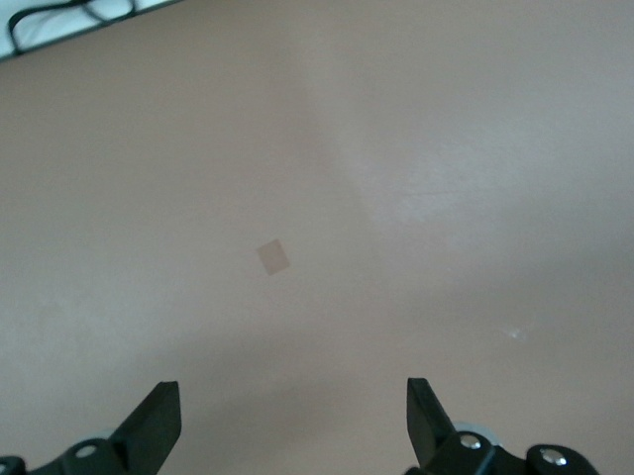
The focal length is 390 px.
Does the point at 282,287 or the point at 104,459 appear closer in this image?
the point at 104,459

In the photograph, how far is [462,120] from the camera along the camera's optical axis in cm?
37.8

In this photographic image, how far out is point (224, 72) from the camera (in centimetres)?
38.1

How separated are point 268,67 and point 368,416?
353 millimetres

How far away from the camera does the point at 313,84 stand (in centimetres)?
38.0

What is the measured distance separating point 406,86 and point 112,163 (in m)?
0.30

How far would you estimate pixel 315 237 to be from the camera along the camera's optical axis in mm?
372

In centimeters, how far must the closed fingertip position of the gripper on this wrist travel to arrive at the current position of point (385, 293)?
21.8

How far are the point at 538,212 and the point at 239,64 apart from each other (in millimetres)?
329

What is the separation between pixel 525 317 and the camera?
0.37 m

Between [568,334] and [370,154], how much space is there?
25.8 centimetres

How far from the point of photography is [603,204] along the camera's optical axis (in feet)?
1.22

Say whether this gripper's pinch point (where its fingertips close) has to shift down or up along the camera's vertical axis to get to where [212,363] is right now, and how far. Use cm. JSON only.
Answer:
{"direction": "down", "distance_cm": 5.5}

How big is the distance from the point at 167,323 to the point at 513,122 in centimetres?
39.2

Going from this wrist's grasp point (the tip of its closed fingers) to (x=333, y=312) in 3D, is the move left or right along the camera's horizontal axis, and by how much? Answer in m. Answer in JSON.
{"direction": "right", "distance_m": 0.023}

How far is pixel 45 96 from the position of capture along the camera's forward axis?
1.244 ft

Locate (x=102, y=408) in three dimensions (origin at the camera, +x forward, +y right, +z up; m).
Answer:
(0.363, -0.208, -0.159)

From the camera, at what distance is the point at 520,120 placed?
1.240 feet

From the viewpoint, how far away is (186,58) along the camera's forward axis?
38.2 cm

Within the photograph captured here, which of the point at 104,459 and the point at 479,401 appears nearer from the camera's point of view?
the point at 104,459

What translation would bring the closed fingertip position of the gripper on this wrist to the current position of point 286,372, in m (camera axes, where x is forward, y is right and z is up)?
(0.202, -0.021, -0.063)

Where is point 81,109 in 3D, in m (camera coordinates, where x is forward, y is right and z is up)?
(0.379, -0.237, 0.132)

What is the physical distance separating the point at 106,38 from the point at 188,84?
0.318ft

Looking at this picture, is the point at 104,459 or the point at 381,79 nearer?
the point at 104,459

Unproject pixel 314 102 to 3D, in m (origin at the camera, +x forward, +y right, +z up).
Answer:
(0.379, -0.005, 0.138)
